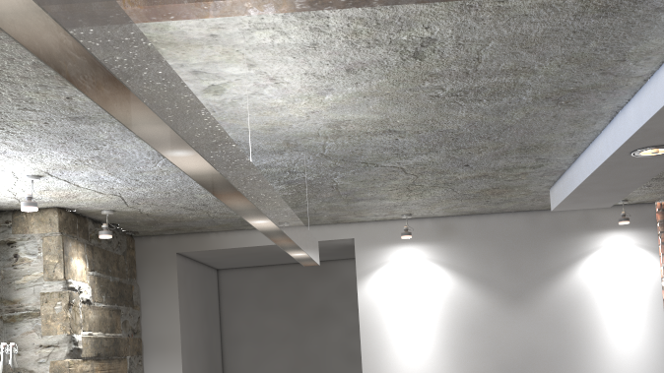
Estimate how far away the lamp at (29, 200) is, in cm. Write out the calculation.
Endpoints: (33, 174), (28, 212)
True span ≈ 18.2 cm
Apparent span = sqrt((33 - 28)^2 + (212 - 174)^2) = 38 px
Focal length ≈ 870 px
Distance from the camera = focal length * true span / apparent span = 870 * 18.2 / 38 = 416.7 cm
